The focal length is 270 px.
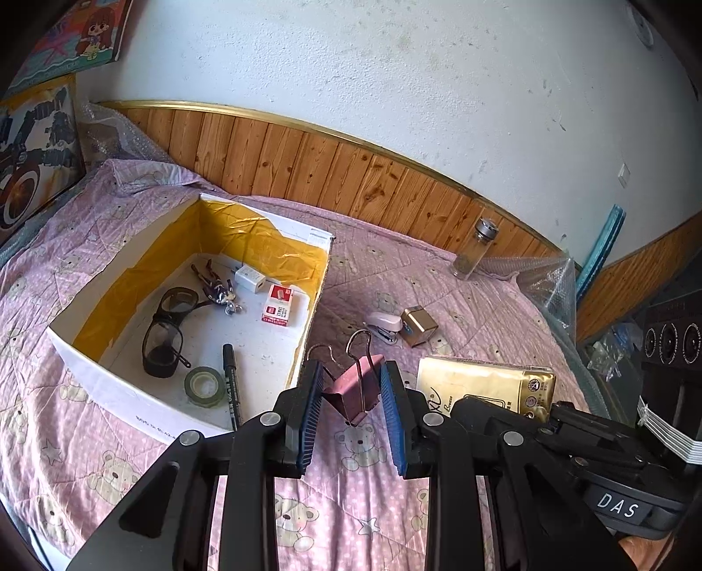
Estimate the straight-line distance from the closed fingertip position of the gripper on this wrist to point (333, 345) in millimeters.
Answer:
264

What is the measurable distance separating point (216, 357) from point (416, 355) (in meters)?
0.307

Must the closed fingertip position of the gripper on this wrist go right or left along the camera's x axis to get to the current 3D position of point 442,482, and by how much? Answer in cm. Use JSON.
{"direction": "right", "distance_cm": 2.3}

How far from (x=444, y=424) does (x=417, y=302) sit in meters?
0.497

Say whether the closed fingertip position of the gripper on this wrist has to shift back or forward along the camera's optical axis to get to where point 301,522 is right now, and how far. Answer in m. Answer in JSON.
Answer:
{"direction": "forward", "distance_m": 0.064}

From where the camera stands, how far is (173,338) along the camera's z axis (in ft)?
0.949

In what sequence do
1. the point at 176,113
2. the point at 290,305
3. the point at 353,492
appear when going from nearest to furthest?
the point at 353,492 < the point at 290,305 < the point at 176,113

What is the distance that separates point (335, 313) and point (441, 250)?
1.581 feet

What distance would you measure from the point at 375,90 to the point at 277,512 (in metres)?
0.781

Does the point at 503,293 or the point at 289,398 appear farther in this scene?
the point at 503,293

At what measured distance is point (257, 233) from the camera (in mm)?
388

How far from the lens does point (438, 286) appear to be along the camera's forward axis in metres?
0.649

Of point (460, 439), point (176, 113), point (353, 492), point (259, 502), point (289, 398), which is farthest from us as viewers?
point (176, 113)

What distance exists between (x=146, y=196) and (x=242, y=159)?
0.855ft

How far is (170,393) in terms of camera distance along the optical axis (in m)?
0.241

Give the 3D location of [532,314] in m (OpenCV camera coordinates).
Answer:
(0.623, 0.055, 0.773)

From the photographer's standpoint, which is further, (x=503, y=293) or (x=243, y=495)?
(x=503, y=293)

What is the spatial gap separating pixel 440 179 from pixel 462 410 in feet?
2.276

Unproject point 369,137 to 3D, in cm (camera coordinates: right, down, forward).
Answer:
(4.8, -40.0, 58.9)

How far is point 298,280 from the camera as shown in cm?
43.3

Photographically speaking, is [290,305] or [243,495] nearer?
[243,495]

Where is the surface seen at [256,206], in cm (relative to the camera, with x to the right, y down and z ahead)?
(-23.6, -22.9, 62.4)

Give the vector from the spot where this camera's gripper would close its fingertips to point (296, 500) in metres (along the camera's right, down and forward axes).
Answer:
(-0.053, 0.168, 0.082)

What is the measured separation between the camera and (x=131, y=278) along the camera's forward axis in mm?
243

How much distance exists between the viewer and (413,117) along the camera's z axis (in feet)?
1.822

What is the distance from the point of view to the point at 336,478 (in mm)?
243

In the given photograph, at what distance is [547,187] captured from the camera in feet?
2.197
